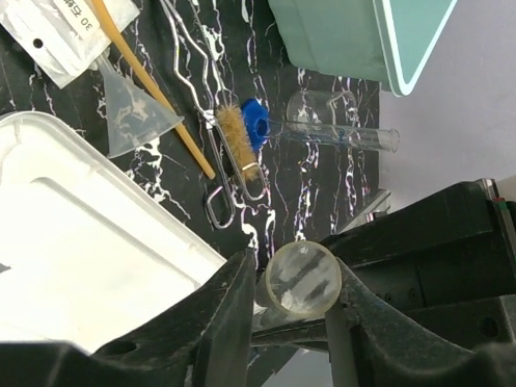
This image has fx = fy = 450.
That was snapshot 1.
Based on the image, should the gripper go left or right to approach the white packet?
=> left
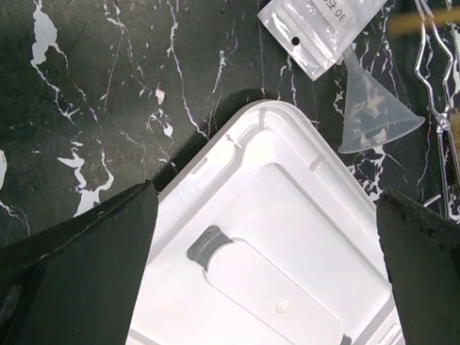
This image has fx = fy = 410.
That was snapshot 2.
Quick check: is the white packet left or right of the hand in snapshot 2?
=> right
